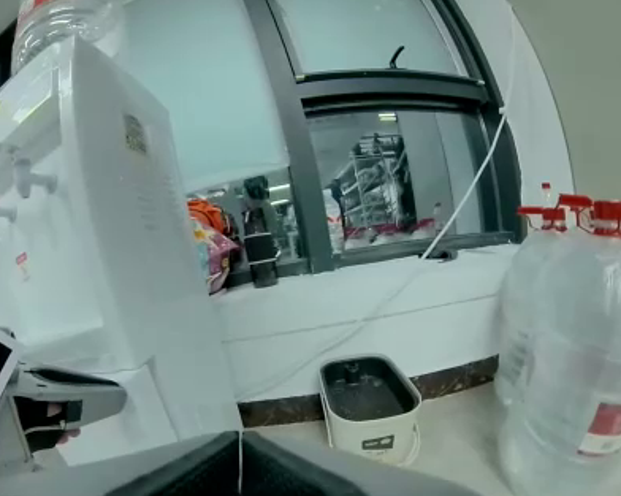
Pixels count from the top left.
[INFO] camera range to point (157, 132): 37.1 centimeters
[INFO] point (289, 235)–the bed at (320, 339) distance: bed not found
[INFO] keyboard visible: no
[INFO] depth order point (149, 374) vs the dispenser at (80, 216) - farther: point (149, 374)
